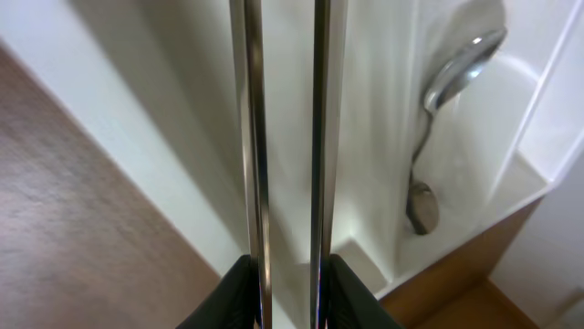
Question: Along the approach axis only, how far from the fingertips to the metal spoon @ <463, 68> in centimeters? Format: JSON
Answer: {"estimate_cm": 12.2}

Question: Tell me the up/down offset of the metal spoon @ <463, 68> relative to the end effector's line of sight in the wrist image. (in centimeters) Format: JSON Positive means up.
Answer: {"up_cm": 4.6}

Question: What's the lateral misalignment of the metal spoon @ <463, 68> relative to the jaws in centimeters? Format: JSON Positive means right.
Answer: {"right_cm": 10.7}

